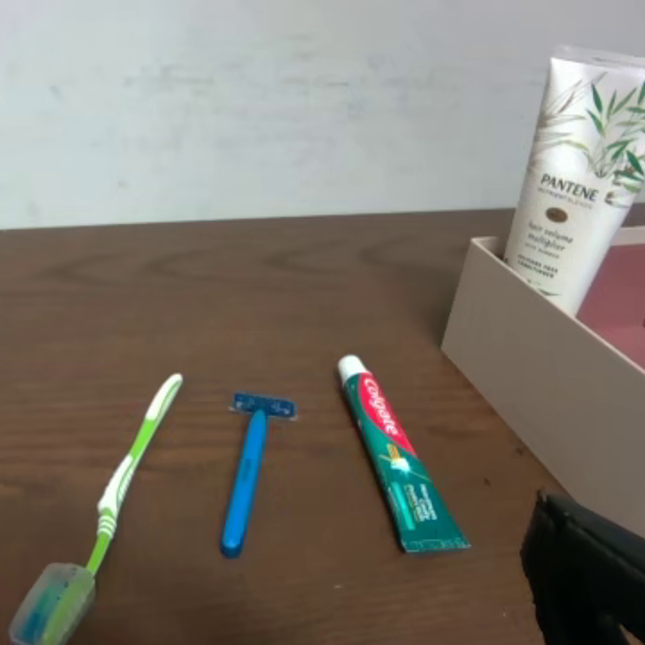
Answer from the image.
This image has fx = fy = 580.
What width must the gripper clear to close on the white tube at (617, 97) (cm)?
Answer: Just about 6.1 centimetres.
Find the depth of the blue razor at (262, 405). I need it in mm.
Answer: It's 365 millimetres away.
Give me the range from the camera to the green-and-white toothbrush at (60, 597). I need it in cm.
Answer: Roughly 24.7 centimetres.
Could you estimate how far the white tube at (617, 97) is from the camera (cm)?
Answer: Depth: 29.3 centimetres.
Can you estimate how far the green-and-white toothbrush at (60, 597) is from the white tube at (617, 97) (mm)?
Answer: I'd say 357 millimetres.
